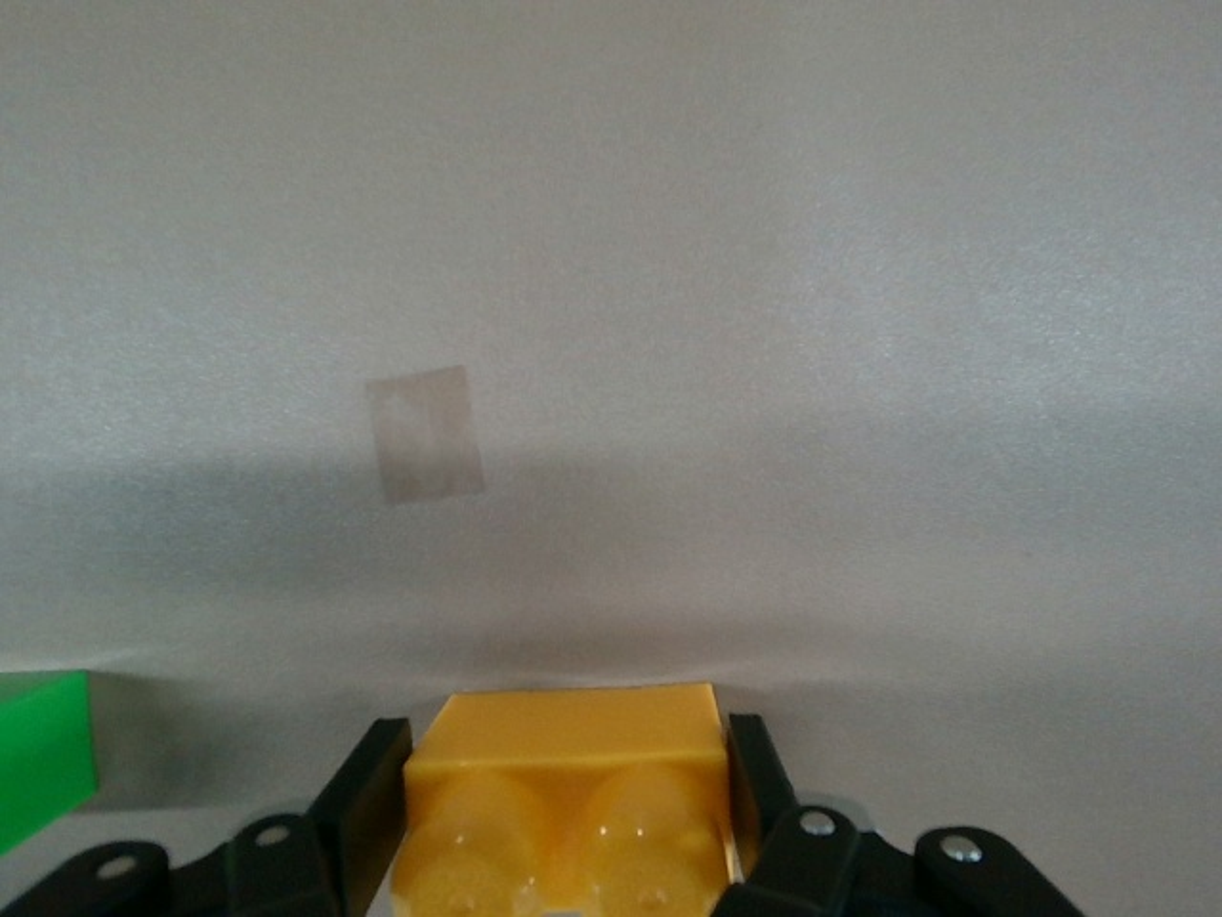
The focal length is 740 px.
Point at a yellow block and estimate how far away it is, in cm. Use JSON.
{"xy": [558, 801], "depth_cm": 13.8}
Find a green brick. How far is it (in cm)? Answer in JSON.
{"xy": [48, 774], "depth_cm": 16.4}
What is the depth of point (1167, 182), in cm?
16.6
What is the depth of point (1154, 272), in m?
0.167
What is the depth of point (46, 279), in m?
0.171
